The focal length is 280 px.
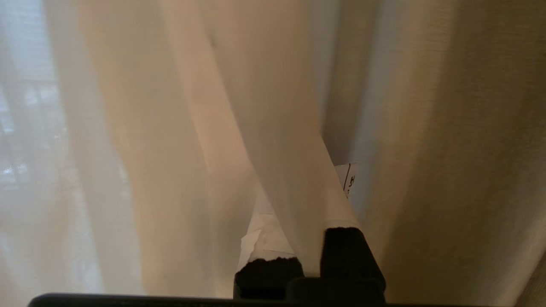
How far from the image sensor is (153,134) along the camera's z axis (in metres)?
0.165

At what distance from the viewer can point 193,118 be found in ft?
0.539

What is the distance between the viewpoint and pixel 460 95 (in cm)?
14.4

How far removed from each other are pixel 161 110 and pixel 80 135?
2.07 inches

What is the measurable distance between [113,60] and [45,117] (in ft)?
0.179

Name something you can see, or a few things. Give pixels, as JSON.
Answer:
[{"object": "curtains", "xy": [264, 107]}, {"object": "thicker beige drape", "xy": [461, 149]}]

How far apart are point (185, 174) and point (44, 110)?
0.087 metres

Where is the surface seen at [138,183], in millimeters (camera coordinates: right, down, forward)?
(-87, 19, 178)

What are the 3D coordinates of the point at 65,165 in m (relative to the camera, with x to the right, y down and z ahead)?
(-0.132, 0.007, 0.173)

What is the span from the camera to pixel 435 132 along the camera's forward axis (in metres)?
0.155

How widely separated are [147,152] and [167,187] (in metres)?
0.026

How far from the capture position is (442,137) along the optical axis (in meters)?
0.154

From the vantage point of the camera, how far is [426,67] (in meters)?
0.147

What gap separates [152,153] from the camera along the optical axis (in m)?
0.169

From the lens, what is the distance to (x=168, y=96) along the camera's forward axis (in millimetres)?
160
